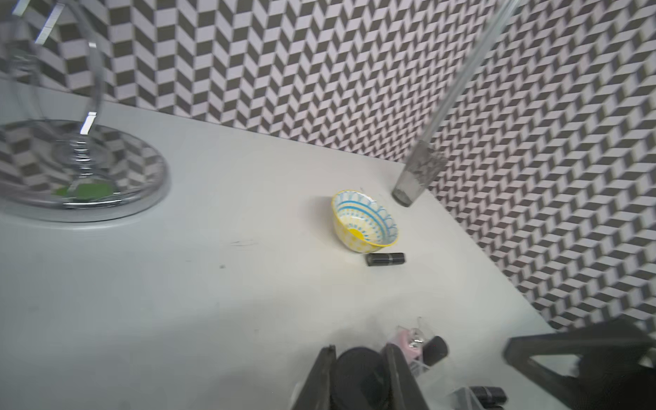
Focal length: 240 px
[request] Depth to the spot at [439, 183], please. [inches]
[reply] From where the picture was taken, the spot at [439, 183] is about 29.9 inches away.
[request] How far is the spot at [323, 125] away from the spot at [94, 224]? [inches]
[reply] The spot at [94, 224] lies at a distance from the spot at [323, 125] of about 18.4 inches.
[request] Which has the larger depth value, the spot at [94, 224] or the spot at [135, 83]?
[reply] Looking at the spot at [94, 224] and the spot at [135, 83], the one further back is the spot at [135, 83].
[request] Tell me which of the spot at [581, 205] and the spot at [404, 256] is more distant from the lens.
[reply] Of the pair the spot at [581, 205] and the spot at [404, 256], the one farther out is the spot at [581, 205].
